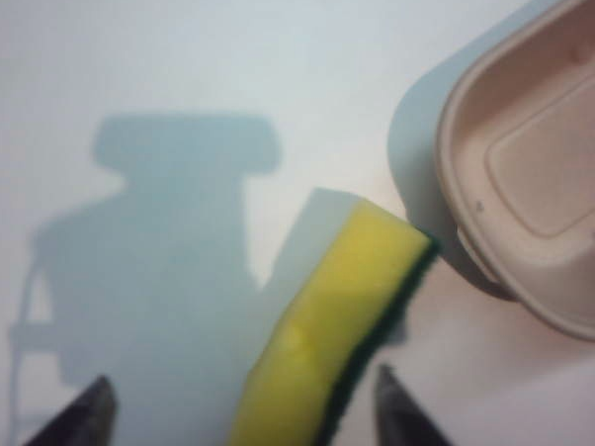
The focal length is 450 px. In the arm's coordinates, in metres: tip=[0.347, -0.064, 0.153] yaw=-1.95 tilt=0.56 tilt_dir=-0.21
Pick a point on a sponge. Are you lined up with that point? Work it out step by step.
Sponge: pixel (350, 303)
Where the gripper would land: (294, 299)
Offset right in the image ≈ 0.024 m
Offset up in the image ≈ 0.006 m
Image right, in the arm's axes = (cos(yaw), sin(yaw)) = (cos(-1.95), sin(-1.95)) = (-0.370, -0.929)
Image up, in the arm's axes = (-sin(yaw), cos(yaw)) = (0.929, -0.370)
Move = offset right × image right + offset up × image up = 0.024 × (-0.370, -0.929) + 0.006 × (0.929, -0.370) = (-0.003, -0.025) m
Goal = tip + move = (0.347, -0.064) + (-0.003, -0.025) = (0.344, -0.089) m
Distance to move = √((-0.003)² + (-0.025)²) = 0.025 m
Lined up (within 0.02 m)? 0.025 ≥ 0.02, so no
